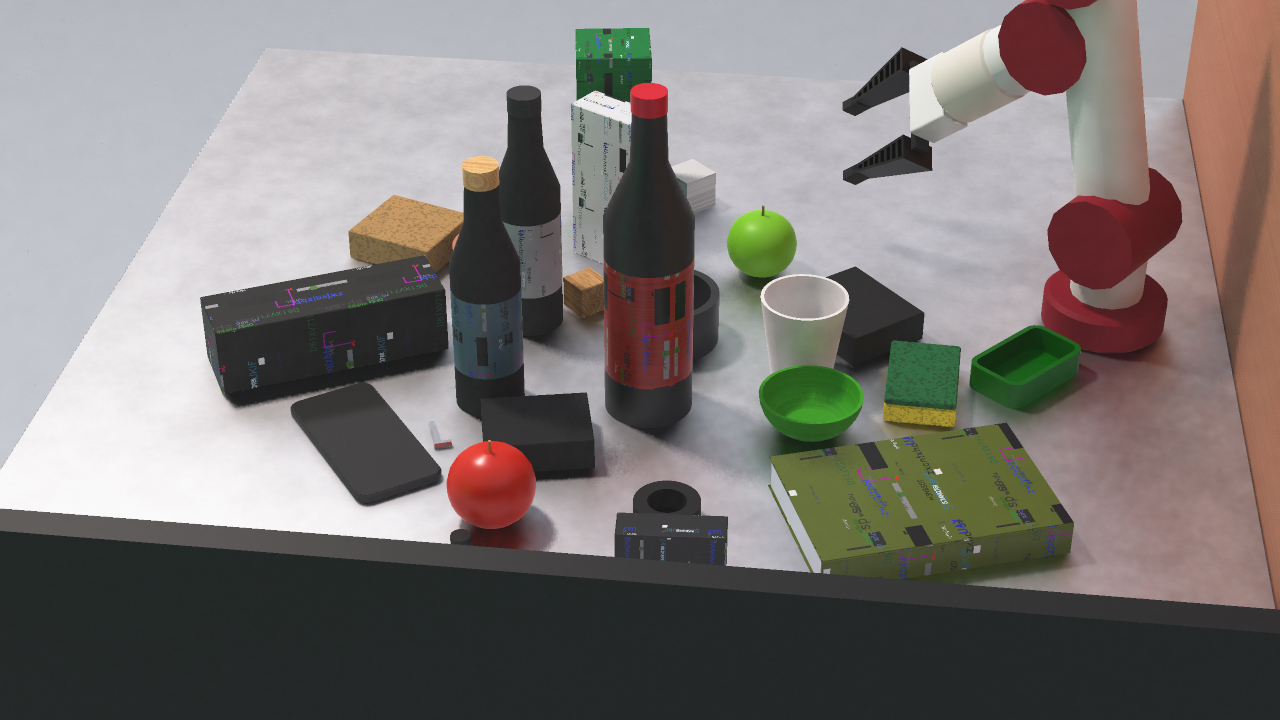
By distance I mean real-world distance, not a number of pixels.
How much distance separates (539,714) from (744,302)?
0.86 meters

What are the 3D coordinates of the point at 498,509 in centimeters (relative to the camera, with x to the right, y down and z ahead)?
(-11.1, 11.8, 172.1)

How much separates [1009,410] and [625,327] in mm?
348

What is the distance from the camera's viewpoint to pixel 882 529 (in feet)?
5.60

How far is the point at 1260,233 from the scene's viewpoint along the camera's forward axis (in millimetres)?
1868

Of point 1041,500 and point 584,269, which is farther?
point 584,269

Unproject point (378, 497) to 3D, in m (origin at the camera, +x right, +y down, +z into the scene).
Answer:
(-0.214, 0.112, 1.784)

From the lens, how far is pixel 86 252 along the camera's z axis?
3529 mm

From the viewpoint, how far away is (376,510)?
1777mm

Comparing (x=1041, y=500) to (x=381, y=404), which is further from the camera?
(x=381, y=404)

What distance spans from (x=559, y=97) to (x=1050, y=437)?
78.3 cm

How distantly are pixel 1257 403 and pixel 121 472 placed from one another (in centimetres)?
95.0

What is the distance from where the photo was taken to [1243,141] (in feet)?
6.53

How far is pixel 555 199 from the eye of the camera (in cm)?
193.7

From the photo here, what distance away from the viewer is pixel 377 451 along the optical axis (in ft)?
6.01

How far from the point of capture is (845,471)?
1772mm

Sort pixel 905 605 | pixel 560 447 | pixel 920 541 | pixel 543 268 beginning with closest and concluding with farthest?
1. pixel 905 605
2. pixel 920 541
3. pixel 560 447
4. pixel 543 268
